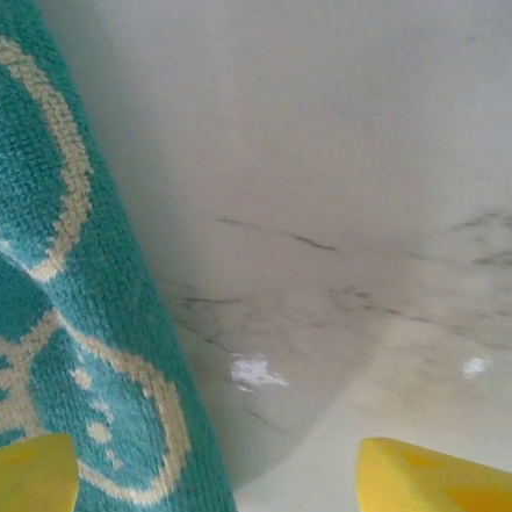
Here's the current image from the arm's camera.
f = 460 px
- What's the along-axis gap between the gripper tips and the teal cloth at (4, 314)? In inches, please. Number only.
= 1.2
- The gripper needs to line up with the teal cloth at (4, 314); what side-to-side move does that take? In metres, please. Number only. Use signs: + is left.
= 0.055
